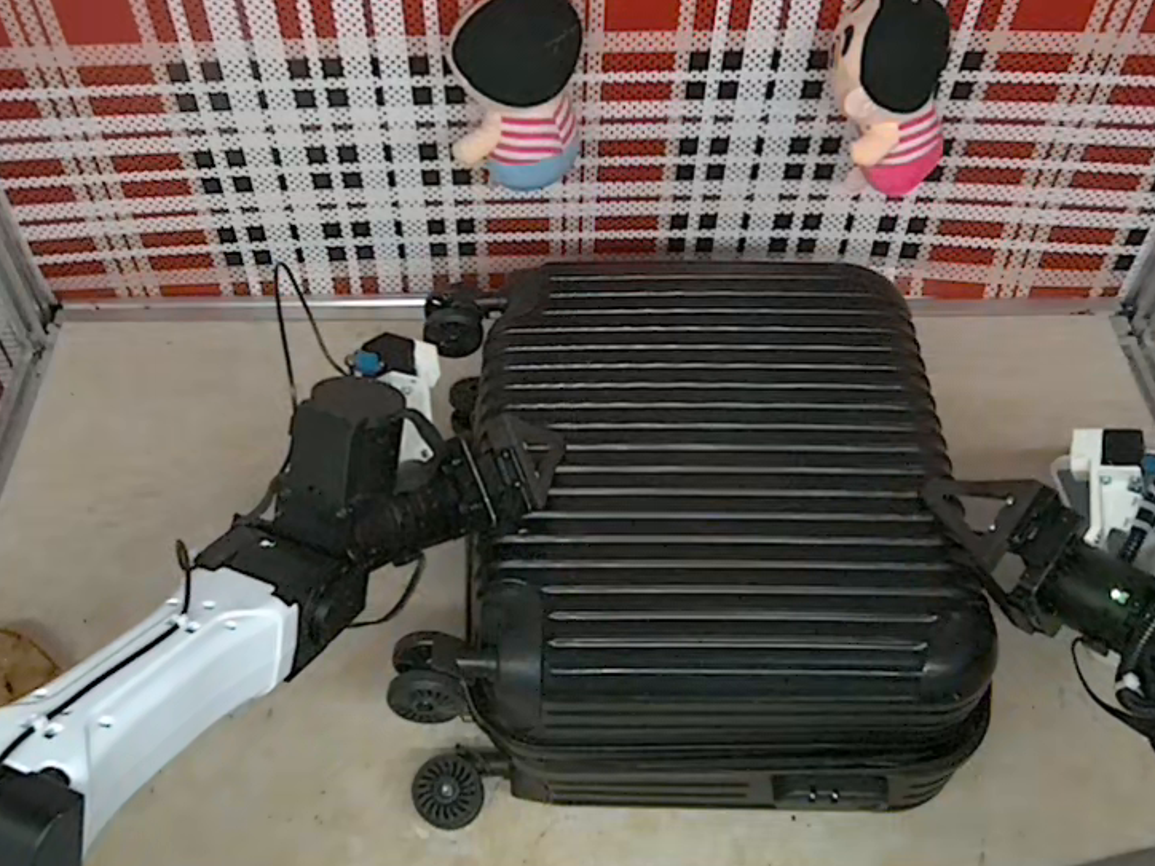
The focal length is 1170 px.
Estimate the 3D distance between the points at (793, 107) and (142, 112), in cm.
61.6
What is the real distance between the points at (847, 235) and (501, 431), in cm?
62.6
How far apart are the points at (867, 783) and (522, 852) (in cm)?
25.8
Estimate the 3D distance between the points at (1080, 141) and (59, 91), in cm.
97.0
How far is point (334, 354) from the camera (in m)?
0.772
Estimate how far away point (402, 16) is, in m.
1.027
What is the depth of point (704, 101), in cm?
110.8
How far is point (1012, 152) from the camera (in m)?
1.151
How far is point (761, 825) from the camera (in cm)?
88.8
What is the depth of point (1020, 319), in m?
1.270
